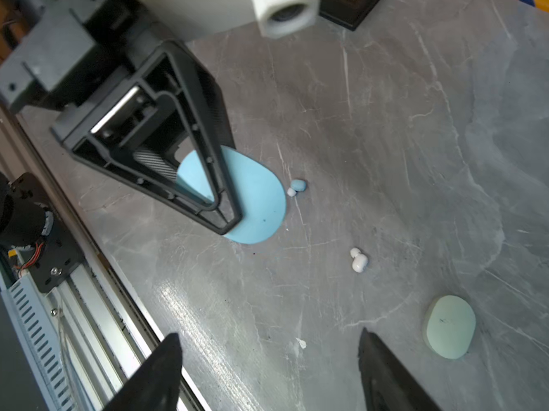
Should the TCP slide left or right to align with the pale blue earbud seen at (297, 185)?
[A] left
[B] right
B
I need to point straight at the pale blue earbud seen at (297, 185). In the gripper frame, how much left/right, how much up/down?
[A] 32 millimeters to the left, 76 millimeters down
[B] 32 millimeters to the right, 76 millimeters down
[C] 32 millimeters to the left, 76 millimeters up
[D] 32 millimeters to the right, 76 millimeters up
B
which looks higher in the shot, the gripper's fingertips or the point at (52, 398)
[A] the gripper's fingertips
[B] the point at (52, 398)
A
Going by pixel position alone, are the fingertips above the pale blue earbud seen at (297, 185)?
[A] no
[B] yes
A
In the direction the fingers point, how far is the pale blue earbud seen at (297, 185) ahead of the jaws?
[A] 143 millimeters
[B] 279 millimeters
B
